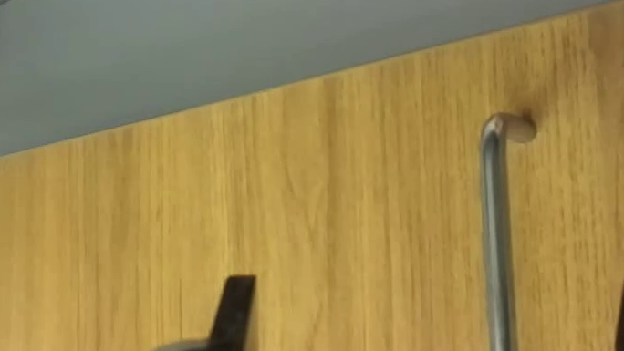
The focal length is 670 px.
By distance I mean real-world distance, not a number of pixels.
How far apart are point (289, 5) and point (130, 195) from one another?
484 mm

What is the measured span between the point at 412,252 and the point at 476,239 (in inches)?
1.02

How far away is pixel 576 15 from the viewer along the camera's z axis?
0.23 m

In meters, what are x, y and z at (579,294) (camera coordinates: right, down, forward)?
(0.086, 0.038, 0.215)

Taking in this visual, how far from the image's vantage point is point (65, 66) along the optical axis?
41.72 inches

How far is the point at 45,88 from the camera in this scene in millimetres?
1091

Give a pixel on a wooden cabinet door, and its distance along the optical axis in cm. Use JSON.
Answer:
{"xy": [302, 221], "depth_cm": 28.5}

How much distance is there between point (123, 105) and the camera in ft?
3.16

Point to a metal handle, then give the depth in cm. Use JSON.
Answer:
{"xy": [500, 277], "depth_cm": 20.0}

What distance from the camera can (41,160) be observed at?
1.336 feet

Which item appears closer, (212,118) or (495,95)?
(495,95)

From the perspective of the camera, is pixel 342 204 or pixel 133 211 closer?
pixel 342 204

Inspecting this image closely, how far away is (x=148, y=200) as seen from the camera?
34.7 cm

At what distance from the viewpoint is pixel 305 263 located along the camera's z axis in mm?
283

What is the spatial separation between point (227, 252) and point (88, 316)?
4.43 inches

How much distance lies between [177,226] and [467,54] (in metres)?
0.17

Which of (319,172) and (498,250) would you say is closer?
(498,250)

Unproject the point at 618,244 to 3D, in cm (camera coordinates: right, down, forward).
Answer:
(9.6, 2.2, 21.0)

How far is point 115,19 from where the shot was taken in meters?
0.99
